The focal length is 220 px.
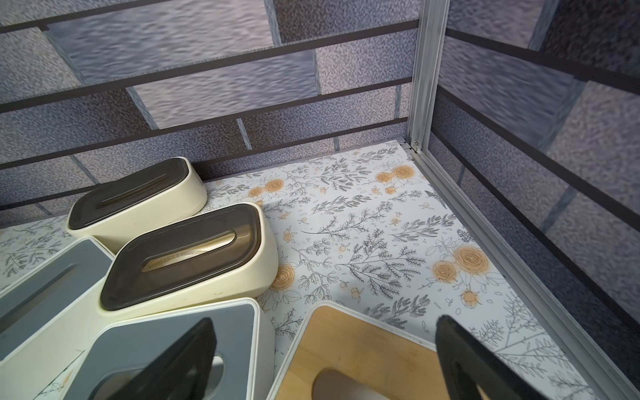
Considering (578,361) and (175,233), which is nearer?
(578,361)

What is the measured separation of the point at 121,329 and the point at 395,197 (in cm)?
40.1

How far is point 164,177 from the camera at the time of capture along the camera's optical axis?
16.36 inches

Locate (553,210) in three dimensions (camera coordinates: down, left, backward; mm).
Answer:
(11, -286, -278)

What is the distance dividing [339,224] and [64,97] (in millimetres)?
544

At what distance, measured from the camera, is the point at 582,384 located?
0.20 meters

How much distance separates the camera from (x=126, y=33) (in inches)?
14.55

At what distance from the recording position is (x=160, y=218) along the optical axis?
39.8cm

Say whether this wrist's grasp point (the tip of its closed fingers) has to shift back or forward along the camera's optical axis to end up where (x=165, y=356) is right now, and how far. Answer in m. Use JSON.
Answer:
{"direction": "back", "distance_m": 0.022}

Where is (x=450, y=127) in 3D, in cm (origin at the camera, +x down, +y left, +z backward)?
(-13.8, -25.6, -45.0)

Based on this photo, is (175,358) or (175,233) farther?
(175,233)

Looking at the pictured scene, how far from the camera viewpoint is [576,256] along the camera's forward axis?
260mm

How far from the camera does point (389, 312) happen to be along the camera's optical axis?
26.8 cm

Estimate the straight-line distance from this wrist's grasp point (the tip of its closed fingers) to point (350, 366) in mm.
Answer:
129

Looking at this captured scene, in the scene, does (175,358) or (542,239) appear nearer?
(175,358)

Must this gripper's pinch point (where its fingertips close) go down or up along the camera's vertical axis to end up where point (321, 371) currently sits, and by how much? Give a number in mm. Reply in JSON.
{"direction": "down", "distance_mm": 86}

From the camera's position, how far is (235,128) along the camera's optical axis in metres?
0.49

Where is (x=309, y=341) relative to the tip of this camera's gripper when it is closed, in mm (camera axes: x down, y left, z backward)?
(71, 14, -114)

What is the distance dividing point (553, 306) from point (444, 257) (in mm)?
126

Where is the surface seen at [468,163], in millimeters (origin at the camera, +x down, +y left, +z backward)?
(-66, -269, -415)

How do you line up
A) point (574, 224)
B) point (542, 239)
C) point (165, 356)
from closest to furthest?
1. point (165, 356)
2. point (574, 224)
3. point (542, 239)

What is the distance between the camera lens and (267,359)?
22.9 centimetres

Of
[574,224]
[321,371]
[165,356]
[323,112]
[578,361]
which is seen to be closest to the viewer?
[165,356]

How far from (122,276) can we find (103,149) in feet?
1.14

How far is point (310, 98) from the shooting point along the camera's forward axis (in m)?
0.48

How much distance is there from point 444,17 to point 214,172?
1.825ft

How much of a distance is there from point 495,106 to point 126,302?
0.54 m
